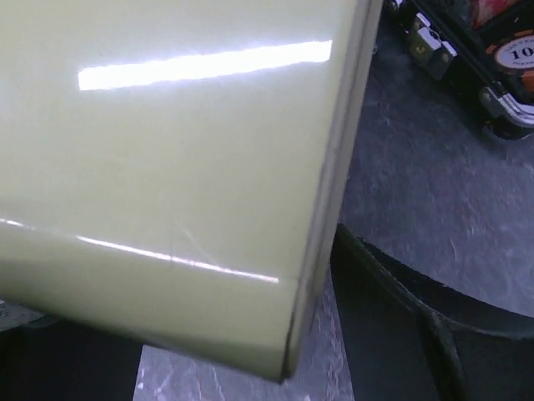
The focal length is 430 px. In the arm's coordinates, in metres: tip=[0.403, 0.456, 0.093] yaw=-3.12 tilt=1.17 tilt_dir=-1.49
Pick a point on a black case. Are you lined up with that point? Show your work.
Black case: at (444, 44)
Where the gripper would land if lowered vertically: (242, 234)
Error right in the picture ≈ 0.088 m
Error up in the picture ≈ 0.091 m
Picture right, in the arm's axes = (cos(yaw), sin(yaw)) = (cos(-3.12), sin(-3.12)) = (-1.000, -0.022)
Picture up, in the arm's axes = (-sin(yaw), cos(yaw)) = (0.022, -1.000)
Move = error right · picture right + error up · picture up = 0.088 · (-1.000, -0.022) + 0.091 · (0.022, -1.000) = (-0.086, -0.093) m
Goal = tip + move = (0.403, 0.456) + (-0.086, -0.093) = (0.317, 0.363) m
Length of the move = √((-0.086)² + (-0.093)²) = 0.127 m
Lined up (within 0.02 m)? 0.127 ≥ 0.02, so no
